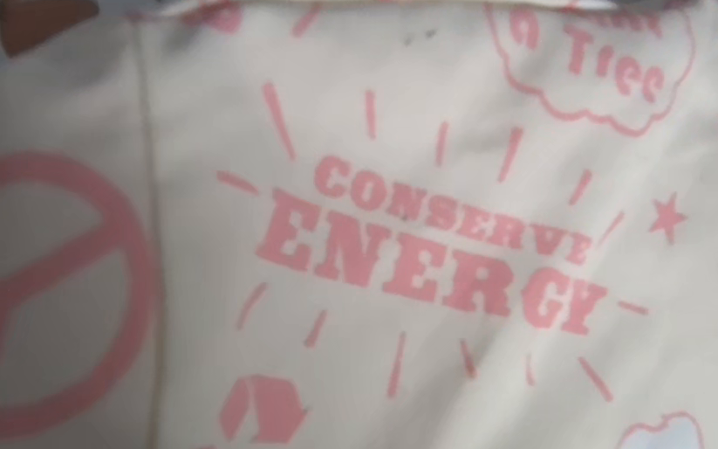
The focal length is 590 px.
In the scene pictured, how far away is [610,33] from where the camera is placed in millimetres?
130

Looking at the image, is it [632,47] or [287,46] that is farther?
[632,47]

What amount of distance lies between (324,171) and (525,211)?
4.1 centimetres

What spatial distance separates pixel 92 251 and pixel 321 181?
38 mm

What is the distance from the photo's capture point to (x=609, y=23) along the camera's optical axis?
132mm

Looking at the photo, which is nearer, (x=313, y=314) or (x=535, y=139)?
(x=313, y=314)

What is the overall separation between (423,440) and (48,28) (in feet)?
0.283

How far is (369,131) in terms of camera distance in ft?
0.345

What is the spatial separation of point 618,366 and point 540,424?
23 millimetres

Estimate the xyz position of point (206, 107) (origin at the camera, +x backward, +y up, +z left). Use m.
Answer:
(-0.093, 0.017, 0.024)

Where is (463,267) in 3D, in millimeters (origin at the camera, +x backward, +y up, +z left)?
(-108, -8, -19)

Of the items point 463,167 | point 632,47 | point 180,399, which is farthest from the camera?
point 632,47

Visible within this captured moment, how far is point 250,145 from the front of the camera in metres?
0.096

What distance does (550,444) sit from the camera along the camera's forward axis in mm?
111

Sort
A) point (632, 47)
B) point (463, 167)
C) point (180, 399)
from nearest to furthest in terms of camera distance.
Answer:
point (180, 399), point (463, 167), point (632, 47)

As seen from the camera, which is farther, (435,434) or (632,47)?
(632,47)

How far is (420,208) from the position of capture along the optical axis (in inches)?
4.20

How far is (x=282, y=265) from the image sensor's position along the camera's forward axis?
9.4cm

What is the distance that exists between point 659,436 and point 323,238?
0.276 ft

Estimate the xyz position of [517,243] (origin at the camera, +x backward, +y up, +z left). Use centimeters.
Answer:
(-11.4, -0.4, -3.0)

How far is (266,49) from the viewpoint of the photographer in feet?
0.326

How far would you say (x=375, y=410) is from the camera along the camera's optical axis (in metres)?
0.098
